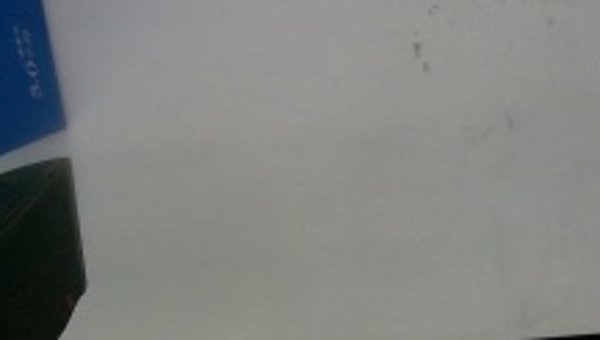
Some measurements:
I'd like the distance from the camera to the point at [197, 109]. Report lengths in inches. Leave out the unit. 11.9
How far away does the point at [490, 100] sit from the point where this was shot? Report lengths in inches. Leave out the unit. 11.9
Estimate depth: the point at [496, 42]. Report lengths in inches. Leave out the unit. 11.7
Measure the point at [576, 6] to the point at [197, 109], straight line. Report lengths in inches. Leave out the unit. 7.6
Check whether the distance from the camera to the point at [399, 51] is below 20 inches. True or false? True.
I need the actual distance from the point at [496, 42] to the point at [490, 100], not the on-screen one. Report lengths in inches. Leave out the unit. 1.1
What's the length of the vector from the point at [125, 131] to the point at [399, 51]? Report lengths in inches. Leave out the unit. 5.7
